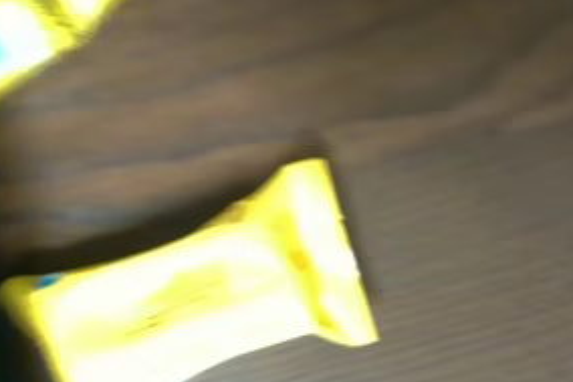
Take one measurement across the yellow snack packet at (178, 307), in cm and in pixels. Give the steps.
Actual size ≈ 10.8 cm
Endpoints: (47, 355), (349, 246)
Size in the image = sqrt((349 - 47)^2 + (355 - 246)^2) = 321 px
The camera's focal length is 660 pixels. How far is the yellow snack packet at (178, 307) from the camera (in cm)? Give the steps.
Depth = focal length * actual size / size in the image = 660 * 10.8 / 321 = 22.2 cm
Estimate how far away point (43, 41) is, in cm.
22.3
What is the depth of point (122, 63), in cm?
24.7
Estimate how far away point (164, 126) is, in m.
0.245
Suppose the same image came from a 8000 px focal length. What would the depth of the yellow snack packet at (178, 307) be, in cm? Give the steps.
Depth = focal length * actual size / size in the image = 8000 * 10.8 / 321 = 269.2 cm
